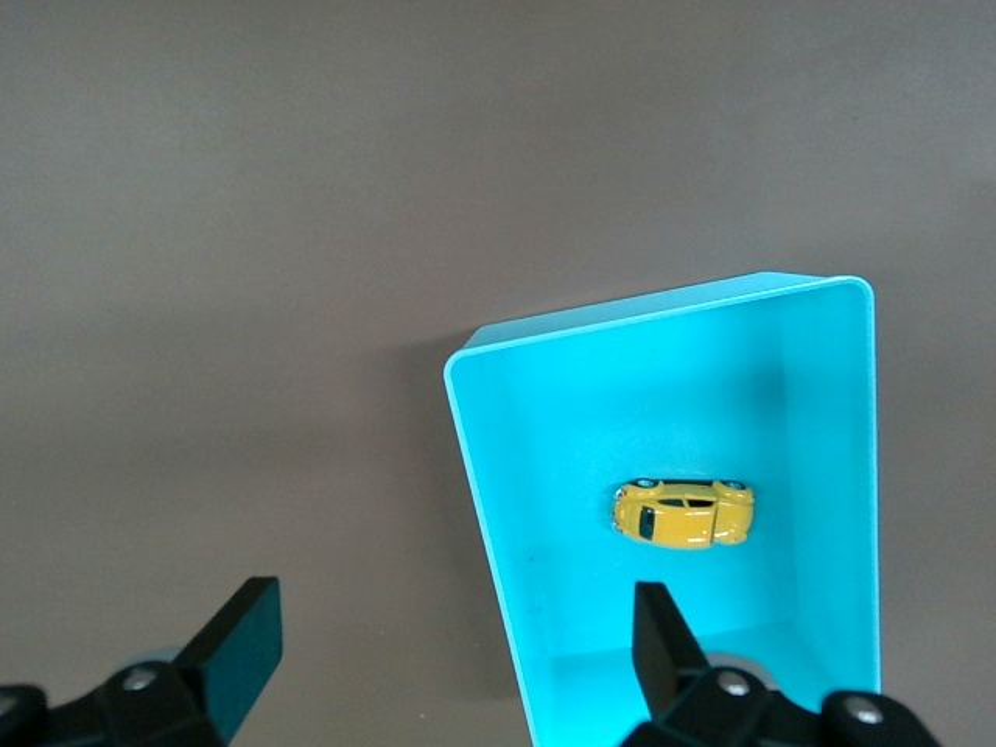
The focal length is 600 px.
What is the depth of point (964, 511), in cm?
47.3
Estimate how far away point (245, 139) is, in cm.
40.0
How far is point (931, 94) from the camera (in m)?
0.39
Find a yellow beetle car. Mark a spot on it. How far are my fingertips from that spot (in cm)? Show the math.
Where the fingertips would meet: pixel (462, 595), depth ~ 16.4 cm
Yellow beetle car: pixel (682, 514), depth ~ 44.2 cm
Forward = object depth - fingertip depth = 44.2 - 16.4 = 27.8 cm
Right of the fingertips ~ 14.4 cm
Down from the fingertips ~ 4.2 cm
Total distance = sqrt(forward**2 + right**2 + down**2) = sqrt(27.8**2 + 14.4**2 + 4.2**2) = 31.6 cm
